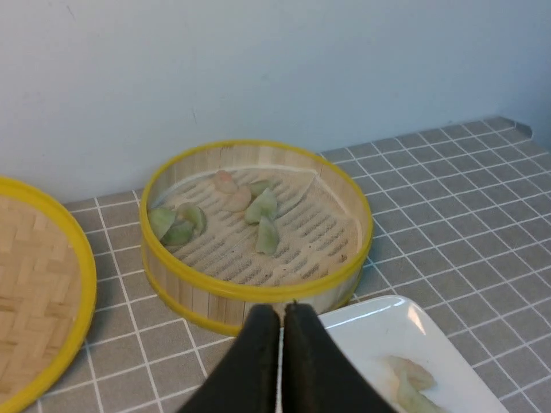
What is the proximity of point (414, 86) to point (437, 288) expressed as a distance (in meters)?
0.34

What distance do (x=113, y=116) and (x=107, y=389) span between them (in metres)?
0.31

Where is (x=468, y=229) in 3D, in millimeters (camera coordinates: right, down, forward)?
(273, 33, 737)

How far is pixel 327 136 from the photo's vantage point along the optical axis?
79.6 centimetres

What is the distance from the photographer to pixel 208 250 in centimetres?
56.9

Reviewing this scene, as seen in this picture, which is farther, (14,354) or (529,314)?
(529,314)

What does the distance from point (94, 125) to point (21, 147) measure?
0.08 m

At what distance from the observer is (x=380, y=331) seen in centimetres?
54.7

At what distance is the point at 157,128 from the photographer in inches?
25.62

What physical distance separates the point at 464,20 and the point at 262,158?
0.37m

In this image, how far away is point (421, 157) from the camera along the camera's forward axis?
0.88 metres

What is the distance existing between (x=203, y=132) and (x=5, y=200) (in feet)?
0.83

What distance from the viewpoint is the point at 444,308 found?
610 mm

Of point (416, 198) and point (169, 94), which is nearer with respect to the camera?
point (169, 94)

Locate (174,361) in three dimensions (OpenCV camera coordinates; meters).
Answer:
(-0.098, 0.151, 0.503)

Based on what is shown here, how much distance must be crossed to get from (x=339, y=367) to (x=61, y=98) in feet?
1.85

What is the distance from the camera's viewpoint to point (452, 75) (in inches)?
32.86

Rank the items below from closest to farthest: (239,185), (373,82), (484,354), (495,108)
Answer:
(484,354)
(239,185)
(373,82)
(495,108)

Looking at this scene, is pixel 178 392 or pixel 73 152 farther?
pixel 73 152

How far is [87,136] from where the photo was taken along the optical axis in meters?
0.61

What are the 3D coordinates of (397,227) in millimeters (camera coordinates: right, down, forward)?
(169, 29, 719)

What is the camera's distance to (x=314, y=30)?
663 millimetres

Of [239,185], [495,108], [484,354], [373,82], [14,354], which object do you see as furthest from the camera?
[495,108]
